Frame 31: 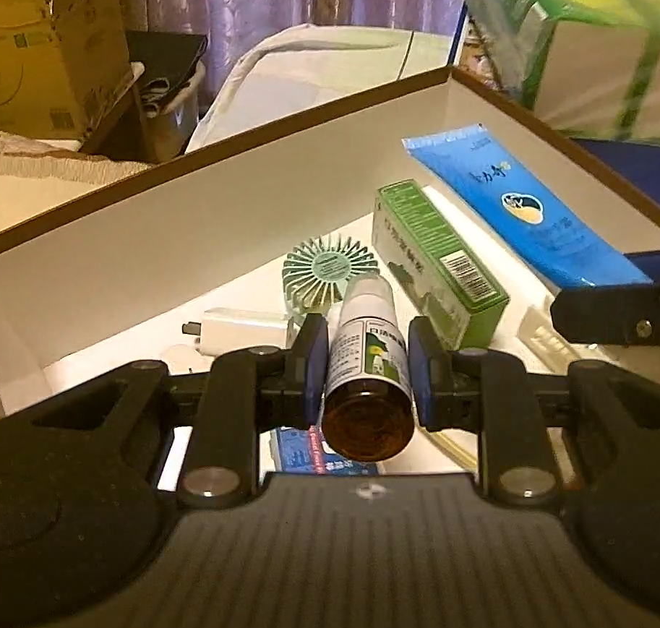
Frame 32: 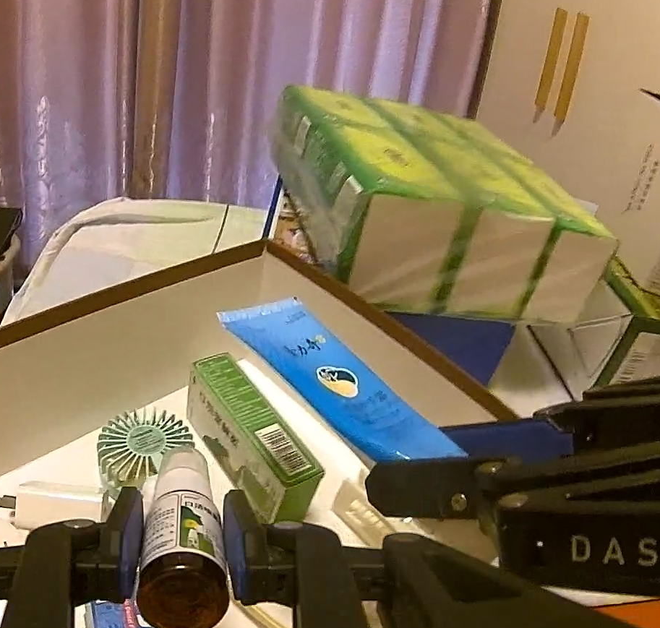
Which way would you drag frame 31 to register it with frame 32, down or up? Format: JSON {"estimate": "down"}
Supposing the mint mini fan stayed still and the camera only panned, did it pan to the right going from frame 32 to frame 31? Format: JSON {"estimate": "no"}
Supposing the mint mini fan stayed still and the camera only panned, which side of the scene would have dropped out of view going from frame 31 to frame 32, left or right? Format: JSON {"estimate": "left"}
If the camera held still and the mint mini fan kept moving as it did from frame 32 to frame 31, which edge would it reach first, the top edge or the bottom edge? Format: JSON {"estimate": "the top edge"}
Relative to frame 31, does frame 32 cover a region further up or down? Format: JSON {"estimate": "up"}
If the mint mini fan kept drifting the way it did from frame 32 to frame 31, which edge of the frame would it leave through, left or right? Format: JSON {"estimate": "right"}
